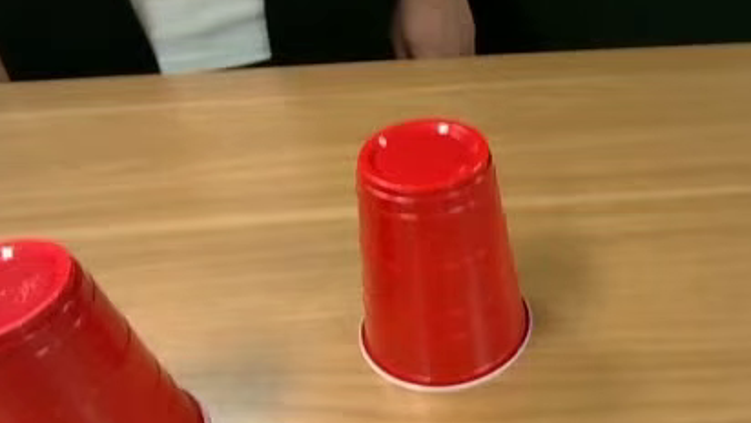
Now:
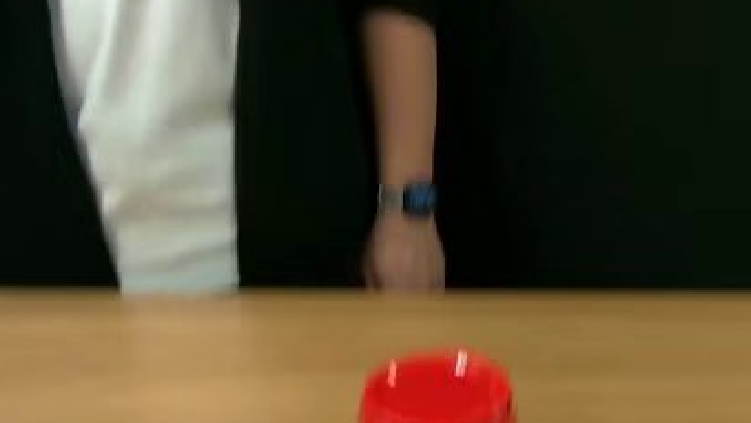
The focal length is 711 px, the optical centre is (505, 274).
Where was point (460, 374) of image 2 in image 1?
[443, 141]
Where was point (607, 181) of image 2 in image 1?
out of view
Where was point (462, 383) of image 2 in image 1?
[445, 149]
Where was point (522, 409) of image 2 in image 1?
[505, 167]
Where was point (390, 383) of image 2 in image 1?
[382, 154]
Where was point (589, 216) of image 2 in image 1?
out of view
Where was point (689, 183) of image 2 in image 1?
out of view
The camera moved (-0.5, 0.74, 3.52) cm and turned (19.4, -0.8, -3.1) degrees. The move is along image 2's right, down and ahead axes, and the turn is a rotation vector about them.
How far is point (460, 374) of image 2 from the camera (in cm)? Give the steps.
Match in image 1: (443, 141)
Lens distortion: small
With the camera's turn undone = (443, 141) rotated by (-19.4, 0.8, 3.1) degrees = (454, 381)
Parallax in y = 381 - 374 = 7 px, too small to triangulate
Estimated depth ≈ 30.3 cm
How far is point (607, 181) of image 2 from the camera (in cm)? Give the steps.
Match in image 1: out of view, so can't triangulate
Estimated depth ≈ 79.6 cm
